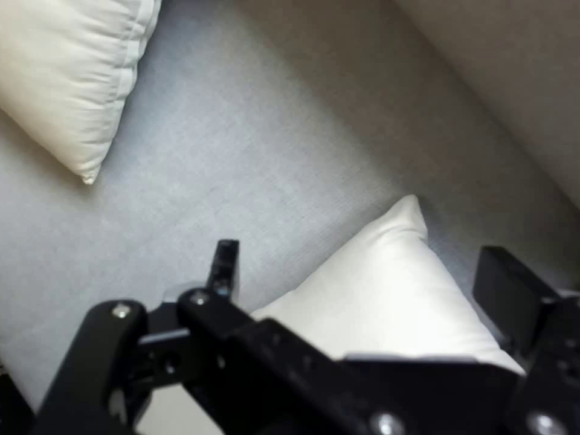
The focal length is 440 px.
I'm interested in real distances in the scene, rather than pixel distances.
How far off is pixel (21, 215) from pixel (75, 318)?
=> ~13.7 cm.
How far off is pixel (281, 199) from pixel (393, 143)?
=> ~12.4 cm.
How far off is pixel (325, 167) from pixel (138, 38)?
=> ~21.3 cm.
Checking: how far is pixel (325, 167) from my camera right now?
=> ~45.2 cm.
